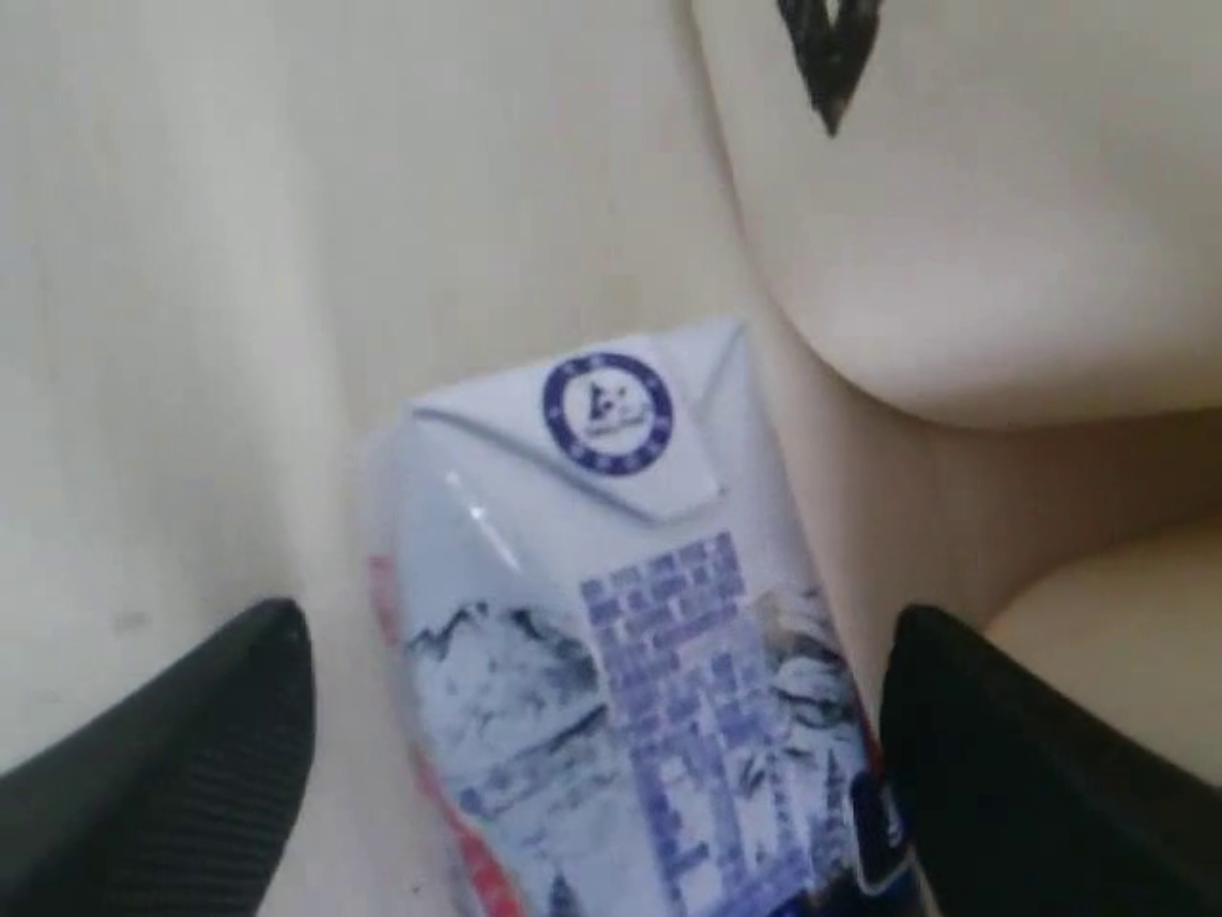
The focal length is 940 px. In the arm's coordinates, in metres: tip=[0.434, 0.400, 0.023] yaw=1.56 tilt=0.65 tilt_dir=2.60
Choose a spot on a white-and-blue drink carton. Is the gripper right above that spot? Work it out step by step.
White-and-blue drink carton: pixel (631, 631)
Going straight down, the gripper lands at: (603, 667)
Gap right in the image ≈ -0.010 m, after correcting for the viewing angle (in raw pixels, the point is right of the landing spot)
Gap up in the image ≈ 0.005 m
Image right, in the arm's axes = (cos(yaw), sin(yaw)) = (cos(1.56), sin(1.56)) = (0.011, 1.000)
Image up, in the arm's axes = (-sin(yaw), cos(yaw)) = (-1.000, 0.011)
Move = gap right × image right + gap up × image up = -0.010 × (0.011, 1.000) + 0.005 × (-1.000, 0.011) = (-0.005, -0.010) m
Target = tip + move = (0.434, 0.400) + (-0.005, -0.010) = (0.429, 0.390) m
Distance to move = √((-0.005)² + (-0.010)²) = 0.011 m
Lined up (within 0.02 m)? 0.011 < 0.02, so yes
